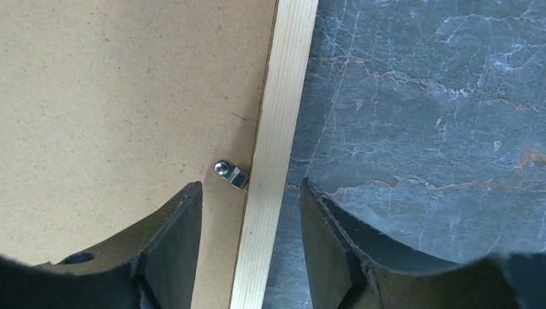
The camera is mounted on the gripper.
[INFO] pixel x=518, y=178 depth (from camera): 7.4 inches
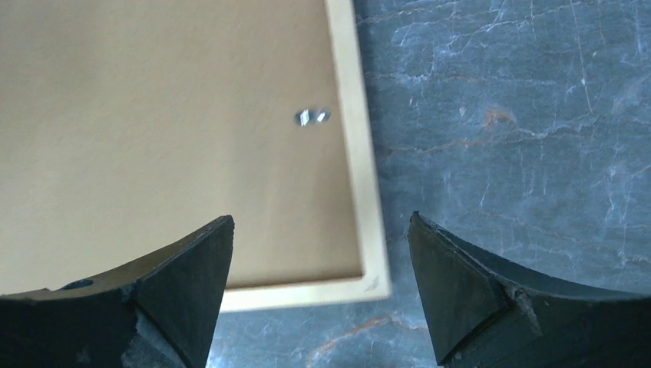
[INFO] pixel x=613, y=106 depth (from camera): 8.0 inches
